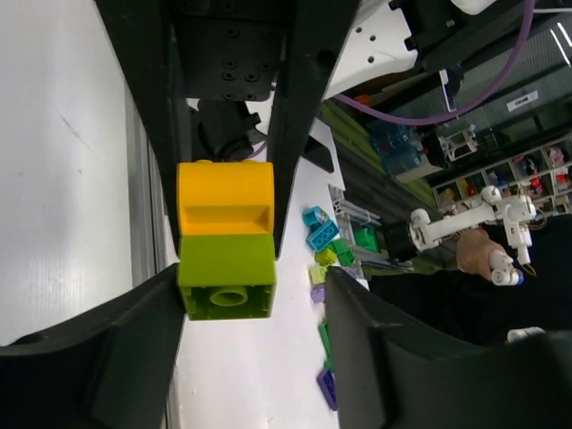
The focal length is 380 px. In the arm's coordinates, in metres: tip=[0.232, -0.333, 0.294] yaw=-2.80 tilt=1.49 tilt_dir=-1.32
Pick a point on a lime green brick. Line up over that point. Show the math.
Lime green brick: pixel (226, 281)
Where the gripper would land: (12, 371)
Gap right in the image ≈ -0.022 m, ignoring height (the point only appears right of the landing spot because of the viewpoint)
Gap up in the image ≈ -0.014 m, ignoring height (the point only appears above the landing spot because of the viewpoint)
Image right, in the arm's axes = (cos(yaw), sin(yaw)) = (cos(-2.80), sin(-2.80)) = (-0.942, -0.335)
Image up, in the arm's axes = (-sin(yaw), cos(yaw)) = (0.335, -0.942)
Move = gap right × image right + gap up × image up = -0.022 × (-0.942, -0.335) + (-0.014) × (0.335, -0.942) = (0.016, 0.021) m
Target = tip + move = (0.232, -0.333) + (0.016, 0.021) = (0.248, -0.312) m
Length of the move = √(0.016² + 0.021²) = 0.026 m
Already lined up (within 0.02 m)? 0.026 ≥ 0.02, so no
